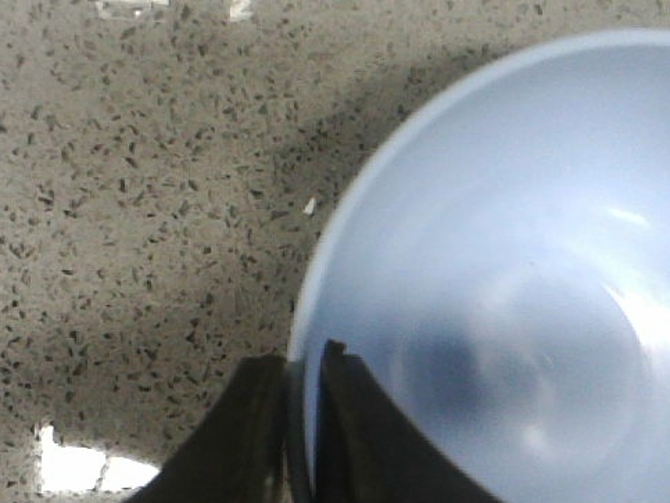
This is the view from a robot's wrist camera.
The surface at (294, 133) lies at roughly 17.3 centimetres from the camera.
From the lens, the surface at (344, 118) is about 17.5 centimetres away.
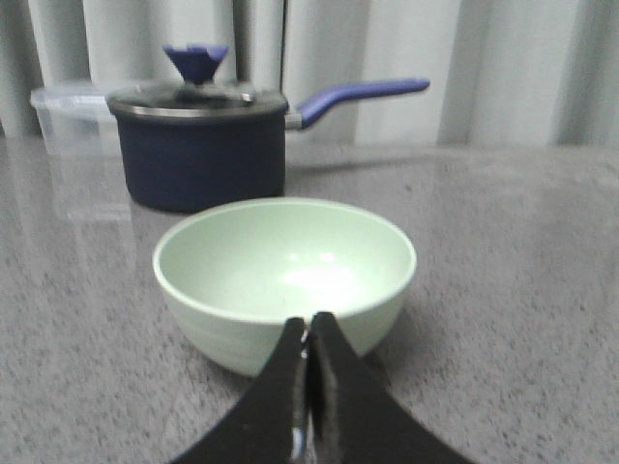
The surface at (505, 179) lies at roughly 55.6 centimetres from the camera.
From the lens, the surface at (200, 257) is about 28.6 centimetres away.
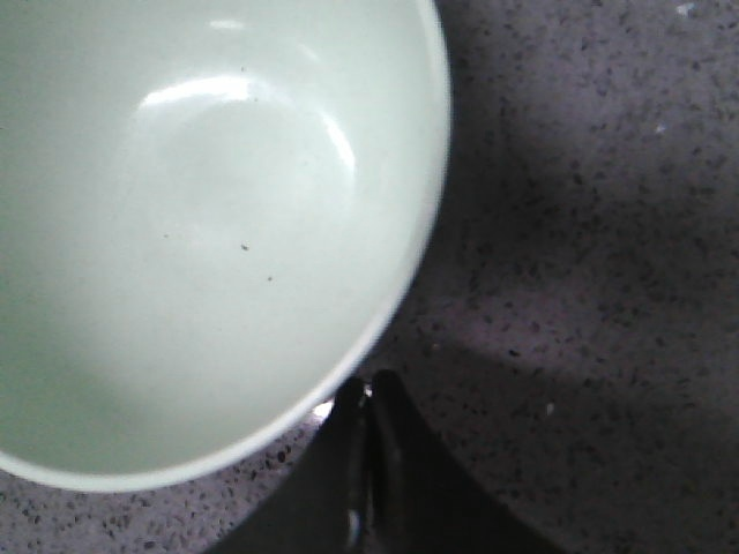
The surface at (171, 176) lies at roughly 16.7 centimetres from the camera.
From the lens, the surface at (72, 538) is about 16.7 centimetres away.
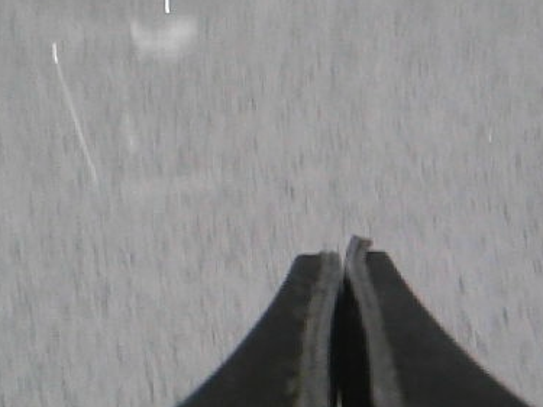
The surface at (210, 281) lies at roughly 29.0 centimetres from the camera.
From the lens, the surface at (196, 203) is about 31.7 centimetres away.
